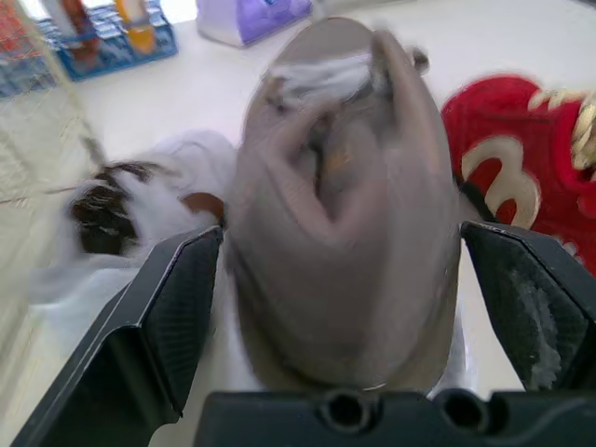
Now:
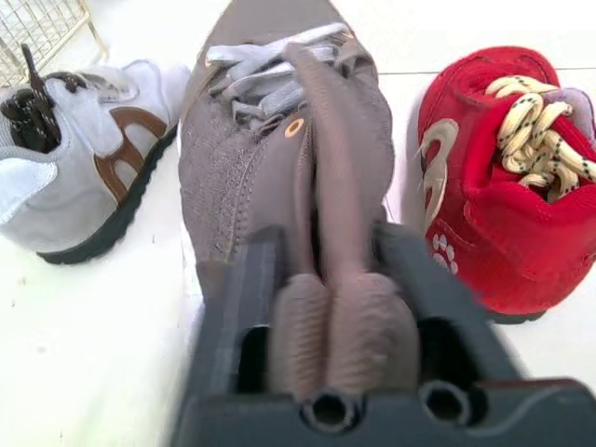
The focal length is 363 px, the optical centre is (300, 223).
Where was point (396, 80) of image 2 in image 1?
hidden
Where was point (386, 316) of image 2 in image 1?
moved
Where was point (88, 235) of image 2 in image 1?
hidden
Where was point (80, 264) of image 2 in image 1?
hidden
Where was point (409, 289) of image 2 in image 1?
on the gripper
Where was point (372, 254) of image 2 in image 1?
on the gripper
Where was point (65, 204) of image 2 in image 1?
hidden
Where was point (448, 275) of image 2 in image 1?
on the gripper
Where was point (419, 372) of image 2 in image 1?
on the gripper
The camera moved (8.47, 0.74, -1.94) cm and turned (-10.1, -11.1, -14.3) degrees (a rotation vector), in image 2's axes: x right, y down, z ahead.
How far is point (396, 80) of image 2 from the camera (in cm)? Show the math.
Same point in image 1: hidden, so can't triangulate
Depth by eye ≈ 23.1 cm
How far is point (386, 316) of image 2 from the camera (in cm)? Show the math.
Same point in image 1: it moved, so can't triangulate
Depth by eye ≈ 6.3 cm
